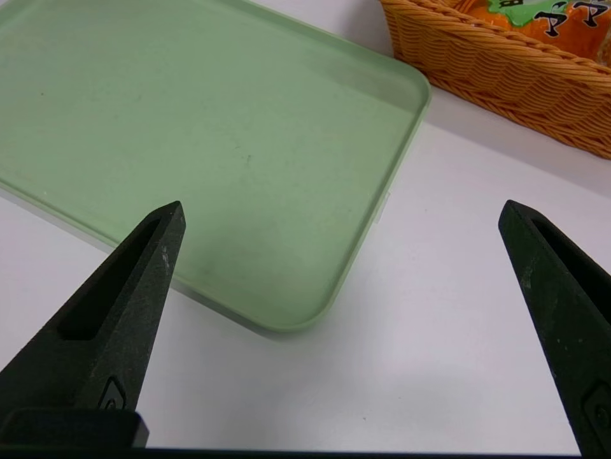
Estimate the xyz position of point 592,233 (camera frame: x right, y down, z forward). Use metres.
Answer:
(0.224, 0.003, 0.320)

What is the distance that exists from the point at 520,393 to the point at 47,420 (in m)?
0.28

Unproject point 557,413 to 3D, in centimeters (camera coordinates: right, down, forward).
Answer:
(15.8, 11.5, 25.6)

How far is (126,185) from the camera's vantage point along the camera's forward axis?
308 mm

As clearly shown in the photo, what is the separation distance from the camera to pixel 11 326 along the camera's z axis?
25.6 centimetres

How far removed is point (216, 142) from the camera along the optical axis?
33.1 cm

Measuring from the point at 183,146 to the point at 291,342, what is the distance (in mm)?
175

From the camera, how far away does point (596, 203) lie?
1.097 ft

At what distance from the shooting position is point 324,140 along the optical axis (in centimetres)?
34.1

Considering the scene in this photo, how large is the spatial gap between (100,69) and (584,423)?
1.328 feet

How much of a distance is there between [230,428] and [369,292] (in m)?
0.12

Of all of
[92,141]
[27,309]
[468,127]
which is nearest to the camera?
[27,309]

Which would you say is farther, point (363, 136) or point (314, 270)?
point (363, 136)

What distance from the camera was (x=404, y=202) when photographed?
12.62 inches

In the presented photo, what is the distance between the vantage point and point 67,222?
0.29 m

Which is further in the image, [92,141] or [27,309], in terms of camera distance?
[92,141]

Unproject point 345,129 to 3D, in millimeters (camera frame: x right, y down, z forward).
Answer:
(34, -84, 347)

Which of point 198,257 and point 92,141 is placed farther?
point 92,141

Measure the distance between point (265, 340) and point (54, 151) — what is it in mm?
220

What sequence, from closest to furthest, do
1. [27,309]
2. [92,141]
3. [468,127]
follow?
1. [27,309]
2. [92,141]
3. [468,127]

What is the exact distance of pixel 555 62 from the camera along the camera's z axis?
28.0 centimetres

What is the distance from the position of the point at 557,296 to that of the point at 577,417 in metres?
0.02

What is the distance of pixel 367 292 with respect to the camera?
284 mm
